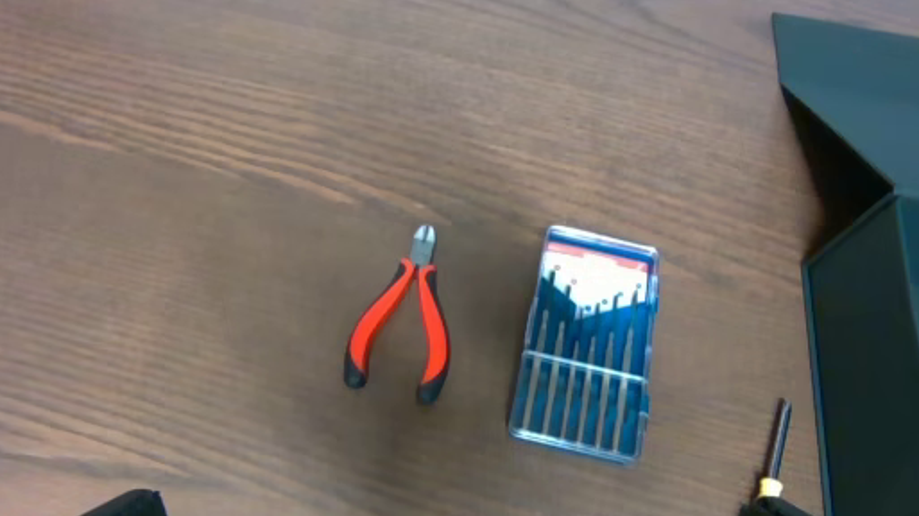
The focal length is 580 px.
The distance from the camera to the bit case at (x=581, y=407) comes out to 12.4 in.
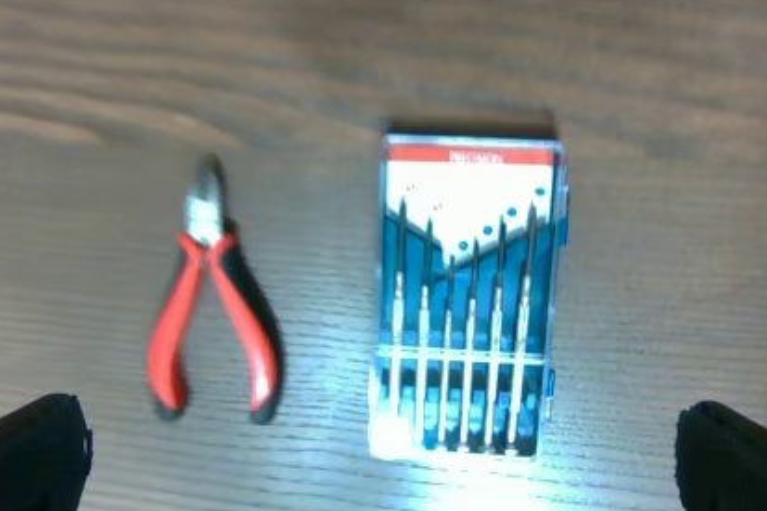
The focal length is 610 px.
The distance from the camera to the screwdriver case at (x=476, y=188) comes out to 9.3 in.
